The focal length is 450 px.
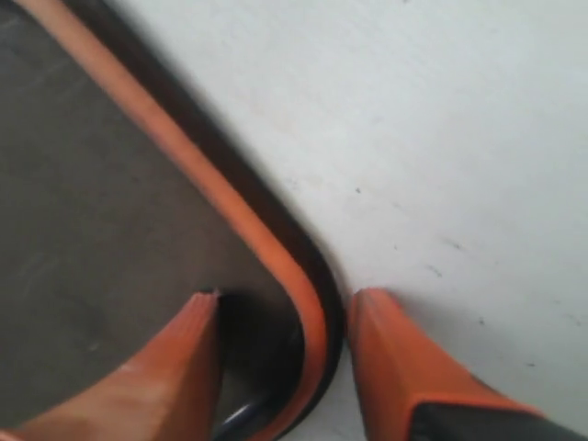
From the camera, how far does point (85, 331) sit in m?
0.119

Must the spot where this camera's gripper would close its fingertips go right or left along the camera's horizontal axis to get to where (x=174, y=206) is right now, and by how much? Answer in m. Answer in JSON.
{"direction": "left", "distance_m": 0.029}

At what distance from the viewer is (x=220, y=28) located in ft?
0.332

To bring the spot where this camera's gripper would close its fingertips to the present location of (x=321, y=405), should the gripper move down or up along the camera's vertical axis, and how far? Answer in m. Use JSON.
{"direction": "down", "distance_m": 0.027}

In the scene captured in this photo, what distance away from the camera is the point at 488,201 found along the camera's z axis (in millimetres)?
116

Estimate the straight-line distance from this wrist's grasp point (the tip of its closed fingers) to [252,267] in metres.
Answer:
0.018

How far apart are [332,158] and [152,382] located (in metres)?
0.063

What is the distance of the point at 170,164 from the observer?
108 mm

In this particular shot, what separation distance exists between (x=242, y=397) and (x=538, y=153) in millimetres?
102

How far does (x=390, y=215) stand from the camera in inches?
4.56

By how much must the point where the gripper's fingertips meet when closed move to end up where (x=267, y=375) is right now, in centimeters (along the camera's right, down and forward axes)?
(-0.6, 1.6, 0.6)

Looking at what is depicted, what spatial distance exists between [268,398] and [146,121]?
0.081m

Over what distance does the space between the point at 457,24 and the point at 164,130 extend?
70 millimetres

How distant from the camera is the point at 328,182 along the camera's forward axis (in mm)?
112

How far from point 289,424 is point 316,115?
8.3cm

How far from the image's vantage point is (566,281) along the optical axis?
4.88 inches

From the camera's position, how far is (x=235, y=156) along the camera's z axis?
0.109m

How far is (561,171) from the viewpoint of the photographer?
115mm

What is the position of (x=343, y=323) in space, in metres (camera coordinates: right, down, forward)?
(0.014, 0.033, 0.124)

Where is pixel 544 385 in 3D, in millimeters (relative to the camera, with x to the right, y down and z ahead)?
(73, 54, 133)

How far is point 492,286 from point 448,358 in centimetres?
4.7

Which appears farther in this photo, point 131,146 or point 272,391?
point 272,391

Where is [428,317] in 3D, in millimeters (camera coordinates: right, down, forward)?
(37, 32, 124)
